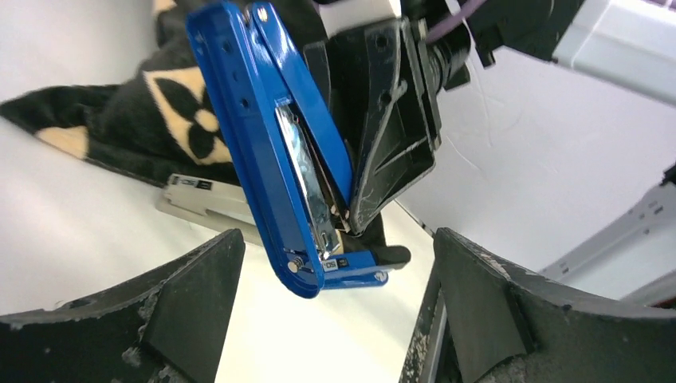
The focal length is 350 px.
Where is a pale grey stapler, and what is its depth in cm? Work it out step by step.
Position in the image: (207, 199)
Opposite edges: (207, 228), (223, 182)
Span in the image = √((223 − 207)² + (228 − 182)²) = 49 px
Physical span ≈ 5.6 cm
Depth = focal length × physical span ÷ span in the image = 350 × 5.6 ÷ 49 = 40.0 cm
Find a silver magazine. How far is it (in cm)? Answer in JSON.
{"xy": [307, 175], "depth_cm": 18.1}
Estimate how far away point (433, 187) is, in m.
0.74
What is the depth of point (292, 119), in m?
0.17
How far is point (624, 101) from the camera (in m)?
0.56
